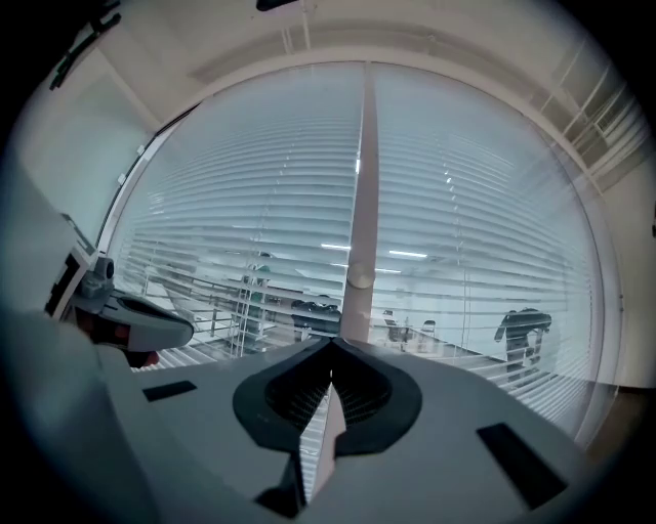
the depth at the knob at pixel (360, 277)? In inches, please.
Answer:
7.1 inches.
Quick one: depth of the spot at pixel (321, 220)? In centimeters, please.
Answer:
23.1 centimeters.
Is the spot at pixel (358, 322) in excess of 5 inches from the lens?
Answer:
Yes.
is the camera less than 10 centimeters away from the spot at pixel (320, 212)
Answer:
No.
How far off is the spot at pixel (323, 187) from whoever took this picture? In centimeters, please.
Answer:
24.8 centimeters.
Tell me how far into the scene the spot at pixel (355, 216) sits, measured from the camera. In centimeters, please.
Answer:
20.4 centimeters.
